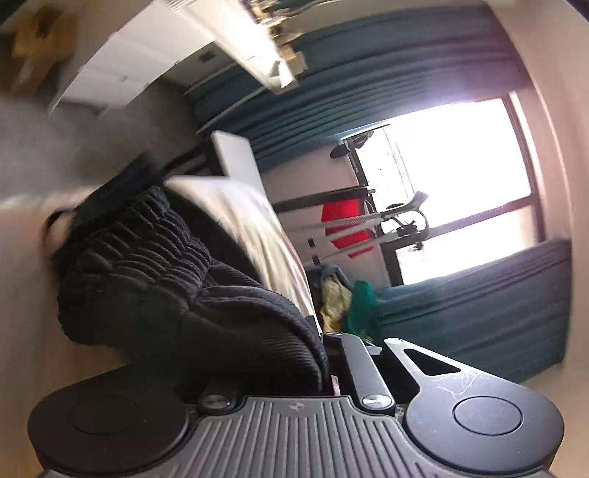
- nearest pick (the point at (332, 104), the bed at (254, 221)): The bed at (254, 221)
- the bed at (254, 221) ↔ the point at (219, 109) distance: 1.5 m
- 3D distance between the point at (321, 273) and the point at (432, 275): 0.9 m
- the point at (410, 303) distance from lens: 1.8 m
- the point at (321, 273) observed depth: 1.7 m
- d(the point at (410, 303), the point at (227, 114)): 1.8 m
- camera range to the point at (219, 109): 1.6 m
